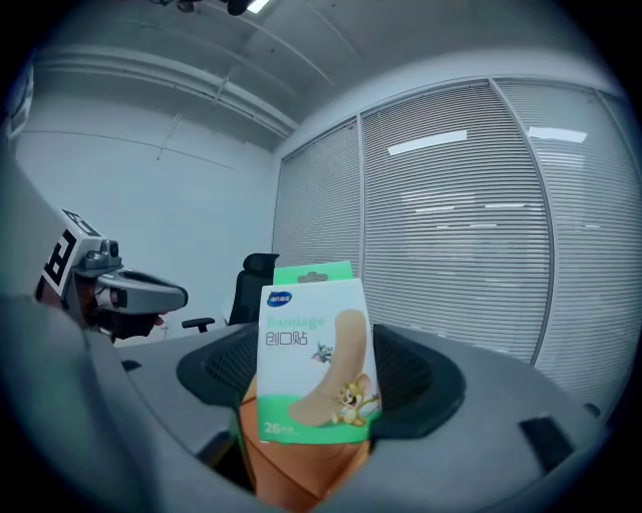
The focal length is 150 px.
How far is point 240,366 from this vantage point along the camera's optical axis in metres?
0.07

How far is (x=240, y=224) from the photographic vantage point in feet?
5.25

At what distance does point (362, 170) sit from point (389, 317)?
991mm

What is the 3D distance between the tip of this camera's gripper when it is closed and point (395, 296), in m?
0.85

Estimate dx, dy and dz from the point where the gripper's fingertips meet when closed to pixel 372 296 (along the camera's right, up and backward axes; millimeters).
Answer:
(333, -218, -797)

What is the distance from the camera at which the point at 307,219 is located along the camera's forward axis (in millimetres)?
1353

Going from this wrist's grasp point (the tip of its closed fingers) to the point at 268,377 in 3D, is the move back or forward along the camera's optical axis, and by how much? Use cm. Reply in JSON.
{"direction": "back", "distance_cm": 3.3}

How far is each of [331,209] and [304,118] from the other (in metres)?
1.42

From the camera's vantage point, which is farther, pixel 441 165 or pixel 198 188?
pixel 198 188

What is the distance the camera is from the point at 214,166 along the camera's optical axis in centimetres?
136.4

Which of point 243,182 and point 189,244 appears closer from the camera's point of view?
point 189,244

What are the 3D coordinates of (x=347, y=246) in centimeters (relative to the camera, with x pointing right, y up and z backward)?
(19.1, 4.3, -106.1)

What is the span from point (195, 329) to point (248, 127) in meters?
2.61

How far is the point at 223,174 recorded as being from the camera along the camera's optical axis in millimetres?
1447

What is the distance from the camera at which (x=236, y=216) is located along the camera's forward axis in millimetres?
1567

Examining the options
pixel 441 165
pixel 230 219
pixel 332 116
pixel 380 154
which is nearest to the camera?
pixel 441 165

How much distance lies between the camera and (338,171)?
1153mm

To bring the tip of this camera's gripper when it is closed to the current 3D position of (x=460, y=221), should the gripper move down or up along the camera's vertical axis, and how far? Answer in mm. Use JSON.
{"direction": "up", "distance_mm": 211}

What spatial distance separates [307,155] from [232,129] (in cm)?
115.6

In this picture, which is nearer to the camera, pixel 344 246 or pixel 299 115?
pixel 344 246

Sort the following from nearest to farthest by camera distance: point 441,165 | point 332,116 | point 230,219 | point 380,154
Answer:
1. point 441,165
2. point 380,154
3. point 332,116
4. point 230,219

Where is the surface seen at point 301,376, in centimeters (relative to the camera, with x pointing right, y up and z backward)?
(-1.1, -7.2, -7.4)

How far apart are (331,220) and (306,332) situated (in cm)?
112.7

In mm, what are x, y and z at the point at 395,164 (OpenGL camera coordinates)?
(483, 569, -837)

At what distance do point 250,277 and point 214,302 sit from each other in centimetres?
73.0

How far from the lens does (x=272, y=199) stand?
1.79 meters

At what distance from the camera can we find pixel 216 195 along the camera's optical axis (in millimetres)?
1403
